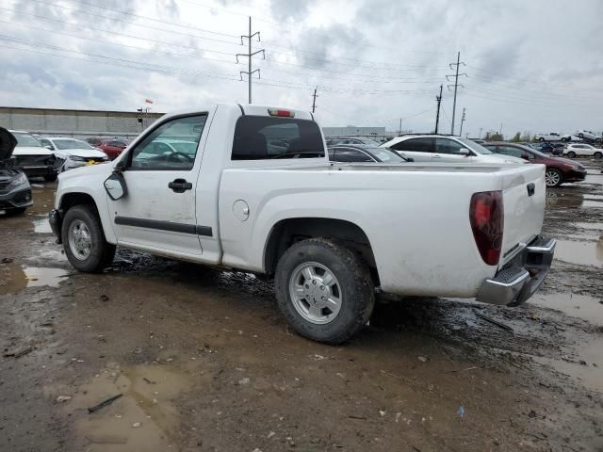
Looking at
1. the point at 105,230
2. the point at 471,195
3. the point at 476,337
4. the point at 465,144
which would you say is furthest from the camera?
the point at 465,144

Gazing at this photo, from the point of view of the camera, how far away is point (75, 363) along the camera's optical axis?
3299mm

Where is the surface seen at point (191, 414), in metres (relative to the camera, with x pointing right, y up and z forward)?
(-0.64, -1.09, 2.73)

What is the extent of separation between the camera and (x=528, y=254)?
3590 millimetres

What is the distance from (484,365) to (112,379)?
2586mm

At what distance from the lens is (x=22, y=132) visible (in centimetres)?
1590

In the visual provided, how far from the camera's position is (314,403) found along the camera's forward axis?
9.39ft

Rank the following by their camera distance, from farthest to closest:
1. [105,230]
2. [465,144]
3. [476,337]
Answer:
1. [465,144]
2. [105,230]
3. [476,337]

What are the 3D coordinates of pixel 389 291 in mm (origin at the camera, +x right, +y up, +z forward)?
(615, -457, 3289)

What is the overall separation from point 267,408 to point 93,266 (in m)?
3.38

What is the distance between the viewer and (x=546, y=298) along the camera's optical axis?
4.89 m

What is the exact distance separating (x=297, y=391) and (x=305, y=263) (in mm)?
978

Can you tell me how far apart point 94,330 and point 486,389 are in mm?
3012

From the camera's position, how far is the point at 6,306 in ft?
14.5

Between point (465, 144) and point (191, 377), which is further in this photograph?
point (465, 144)

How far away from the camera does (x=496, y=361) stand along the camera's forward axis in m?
3.49

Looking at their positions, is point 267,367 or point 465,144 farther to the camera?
point 465,144

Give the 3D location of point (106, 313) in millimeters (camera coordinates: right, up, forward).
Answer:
(-1757, -787, 4254)

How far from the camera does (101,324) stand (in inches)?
157

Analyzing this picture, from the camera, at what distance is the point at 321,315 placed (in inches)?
144

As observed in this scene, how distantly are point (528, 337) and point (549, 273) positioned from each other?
7.30ft

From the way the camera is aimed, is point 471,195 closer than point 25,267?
Yes

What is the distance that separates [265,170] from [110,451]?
2177mm
